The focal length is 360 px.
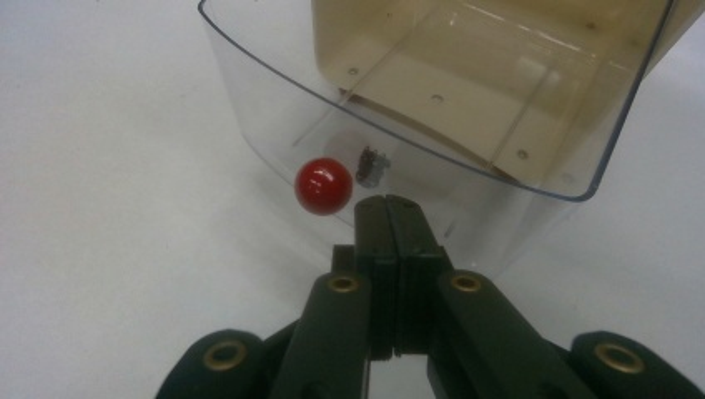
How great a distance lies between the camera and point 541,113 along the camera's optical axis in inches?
7.14

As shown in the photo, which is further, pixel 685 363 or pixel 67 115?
pixel 67 115

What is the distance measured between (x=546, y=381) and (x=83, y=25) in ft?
0.991

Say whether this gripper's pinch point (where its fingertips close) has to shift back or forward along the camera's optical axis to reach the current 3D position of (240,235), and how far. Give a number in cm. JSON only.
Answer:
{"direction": "forward", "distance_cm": 4.8}

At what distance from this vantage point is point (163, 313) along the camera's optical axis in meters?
0.141

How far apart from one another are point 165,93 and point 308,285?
0.139 m

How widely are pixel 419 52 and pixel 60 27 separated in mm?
227

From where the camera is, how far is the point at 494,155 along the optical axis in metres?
0.167

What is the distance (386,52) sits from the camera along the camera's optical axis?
0.656ft

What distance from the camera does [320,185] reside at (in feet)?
0.296

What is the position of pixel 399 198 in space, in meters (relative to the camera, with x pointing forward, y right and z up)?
(0.106, 0.014, 0.000)

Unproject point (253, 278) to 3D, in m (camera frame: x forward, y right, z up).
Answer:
(0.150, -0.041, -0.033)

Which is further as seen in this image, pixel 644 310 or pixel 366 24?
pixel 366 24

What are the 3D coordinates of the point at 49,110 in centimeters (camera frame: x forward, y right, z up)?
(19.3, -16.3, 4.8)

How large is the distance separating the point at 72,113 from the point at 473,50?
22.3 cm

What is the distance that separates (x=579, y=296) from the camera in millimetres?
152

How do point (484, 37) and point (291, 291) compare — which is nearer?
point (291, 291)

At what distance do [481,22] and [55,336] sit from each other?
0.263 metres

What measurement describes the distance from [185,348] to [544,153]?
17.4 centimetres

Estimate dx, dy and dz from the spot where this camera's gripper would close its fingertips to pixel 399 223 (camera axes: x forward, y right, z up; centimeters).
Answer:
(-2.3, 0.3, 0.1)

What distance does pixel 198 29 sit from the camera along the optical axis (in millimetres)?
233

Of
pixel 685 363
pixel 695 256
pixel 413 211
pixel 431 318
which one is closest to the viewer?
pixel 431 318

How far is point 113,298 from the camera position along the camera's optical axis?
0.143 metres

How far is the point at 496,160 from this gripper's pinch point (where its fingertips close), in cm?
8.2

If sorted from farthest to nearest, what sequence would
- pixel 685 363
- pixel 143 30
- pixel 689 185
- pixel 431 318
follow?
pixel 143 30 > pixel 689 185 > pixel 685 363 > pixel 431 318

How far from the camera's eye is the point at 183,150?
0.183 meters

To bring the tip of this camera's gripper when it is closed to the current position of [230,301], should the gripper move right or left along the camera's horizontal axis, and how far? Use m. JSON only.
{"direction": "left", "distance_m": 0.058}
